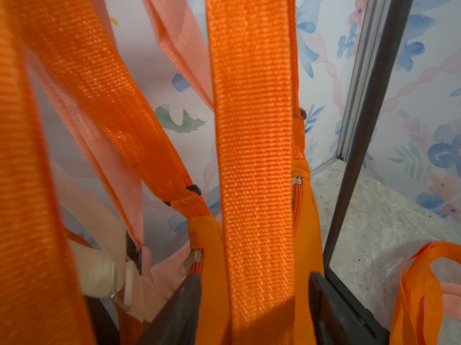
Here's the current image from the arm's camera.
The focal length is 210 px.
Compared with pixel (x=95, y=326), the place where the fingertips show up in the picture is higher.
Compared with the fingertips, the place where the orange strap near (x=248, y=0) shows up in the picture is higher.
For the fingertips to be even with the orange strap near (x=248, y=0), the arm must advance 1.3 cm.
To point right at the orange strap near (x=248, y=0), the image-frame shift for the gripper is up.
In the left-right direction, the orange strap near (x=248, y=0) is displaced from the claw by 0.2 cm left.
